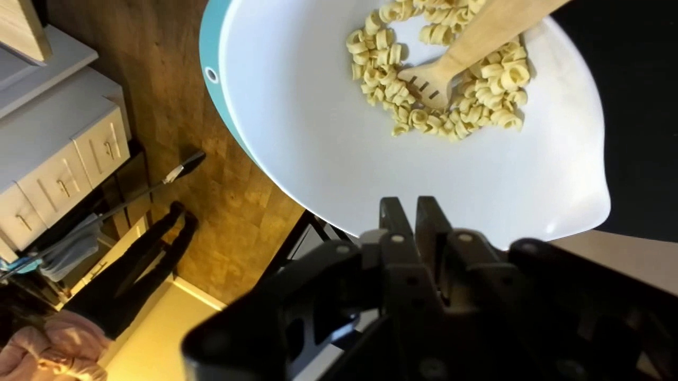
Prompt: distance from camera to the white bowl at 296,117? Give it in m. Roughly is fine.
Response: approximately 0.4m

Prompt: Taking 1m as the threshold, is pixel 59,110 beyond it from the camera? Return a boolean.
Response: true

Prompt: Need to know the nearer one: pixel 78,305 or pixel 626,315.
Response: pixel 626,315

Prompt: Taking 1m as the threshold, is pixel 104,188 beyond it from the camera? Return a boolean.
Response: true

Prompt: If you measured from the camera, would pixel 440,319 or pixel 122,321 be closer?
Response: pixel 440,319

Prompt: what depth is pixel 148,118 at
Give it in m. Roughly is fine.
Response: approximately 2.3m

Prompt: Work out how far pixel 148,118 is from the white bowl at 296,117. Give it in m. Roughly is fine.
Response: approximately 2.2m

